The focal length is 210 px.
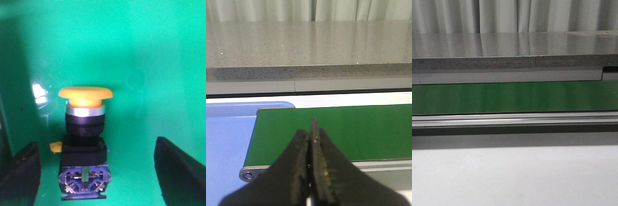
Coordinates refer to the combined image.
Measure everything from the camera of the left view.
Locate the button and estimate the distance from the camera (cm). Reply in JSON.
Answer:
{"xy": [85, 146], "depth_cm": 13.2}

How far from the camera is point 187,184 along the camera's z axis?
8.3cm

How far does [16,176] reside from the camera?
85 mm

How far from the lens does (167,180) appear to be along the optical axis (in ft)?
0.333

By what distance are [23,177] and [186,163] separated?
0.069m

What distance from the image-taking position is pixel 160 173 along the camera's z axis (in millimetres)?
111

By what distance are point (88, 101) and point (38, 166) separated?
4.7 cm

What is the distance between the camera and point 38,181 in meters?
0.111

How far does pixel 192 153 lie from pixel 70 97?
4.49 inches

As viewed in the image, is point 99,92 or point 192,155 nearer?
point 99,92

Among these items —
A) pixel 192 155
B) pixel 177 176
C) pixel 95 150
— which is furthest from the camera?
pixel 192 155

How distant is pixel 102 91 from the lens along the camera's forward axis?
0.137 metres

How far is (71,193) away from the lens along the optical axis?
0.140m

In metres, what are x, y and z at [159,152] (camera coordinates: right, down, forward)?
(0.029, 0.025, 0.111)

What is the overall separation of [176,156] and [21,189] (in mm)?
68

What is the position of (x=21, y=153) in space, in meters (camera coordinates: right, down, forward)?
(-0.038, 0.023, 0.098)

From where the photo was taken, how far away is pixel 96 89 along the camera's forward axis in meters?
0.142
